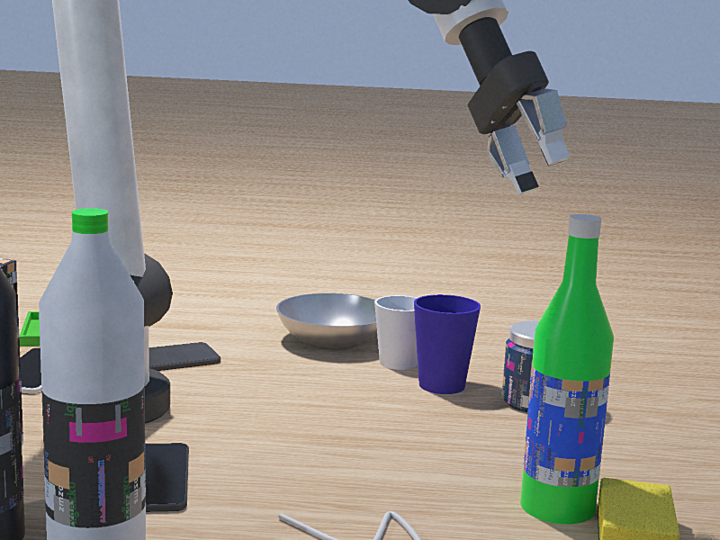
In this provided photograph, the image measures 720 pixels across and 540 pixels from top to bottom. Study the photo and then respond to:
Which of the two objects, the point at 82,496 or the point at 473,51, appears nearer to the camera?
the point at 82,496

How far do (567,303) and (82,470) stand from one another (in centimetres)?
46.9

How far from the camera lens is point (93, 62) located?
118.7 centimetres

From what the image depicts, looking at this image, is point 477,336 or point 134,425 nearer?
point 134,425

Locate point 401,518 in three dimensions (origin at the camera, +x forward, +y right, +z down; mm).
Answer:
(1064, 41, 242)

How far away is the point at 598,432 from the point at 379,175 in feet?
6.439

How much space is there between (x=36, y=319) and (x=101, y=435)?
0.744m

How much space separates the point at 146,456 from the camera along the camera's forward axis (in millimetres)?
1171

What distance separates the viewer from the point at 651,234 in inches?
94.44

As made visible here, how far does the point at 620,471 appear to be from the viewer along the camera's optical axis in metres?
1.205

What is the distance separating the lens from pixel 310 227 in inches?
91.57

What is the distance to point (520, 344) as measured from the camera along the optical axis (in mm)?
1345

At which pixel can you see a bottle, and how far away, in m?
(569, 389), 1.045 m

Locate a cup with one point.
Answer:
(445, 341)

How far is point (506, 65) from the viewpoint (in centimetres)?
106.7

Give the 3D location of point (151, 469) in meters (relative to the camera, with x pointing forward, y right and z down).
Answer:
(1.141, -0.217, 0.208)

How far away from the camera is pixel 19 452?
98.5cm

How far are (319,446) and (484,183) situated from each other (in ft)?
5.898

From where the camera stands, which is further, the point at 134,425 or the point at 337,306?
the point at 337,306
